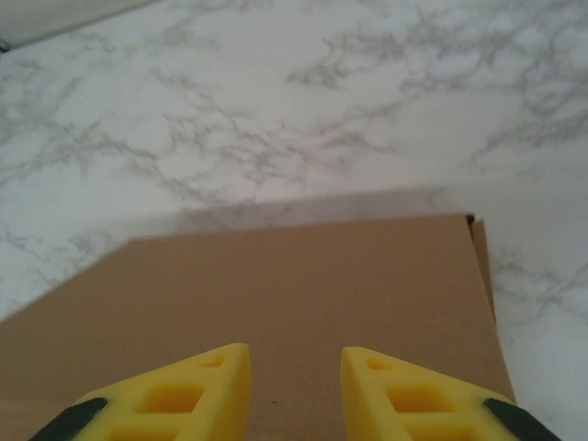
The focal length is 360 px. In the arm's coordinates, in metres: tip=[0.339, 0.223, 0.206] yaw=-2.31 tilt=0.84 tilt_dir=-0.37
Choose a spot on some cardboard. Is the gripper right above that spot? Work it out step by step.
Cardboard: at (397, 288)
Going straight down, the gripper lands at: (396, 356)
Offset right in the picture ≈ 0.016 m
Offset up in the picture ≈ 0.033 m
Picture right, in the arm's axes = (cos(yaw), sin(yaw)) = (cos(-2.31), sin(-2.31)) = (-0.674, -0.739)
Picture up, in the arm's axes = (-sin(yaw), cos(yaw)) = (0.739, -0.674)
Move = offset right · picture right + offset up · picture up = 0.016 · (-0.674, -0.739) + 0.033 · (0.739, -0.674) = (0.014, -0.034) m
Goal = tip + move = (0.339, 0.223) + (0.014, -0.034) = (0.353, 0.189) m
Distance to move = √(0.014² + (-0.034)²) = 0.037 m
Lined up (within 0.02 m)? 0.037 ≥ 0.02, so no
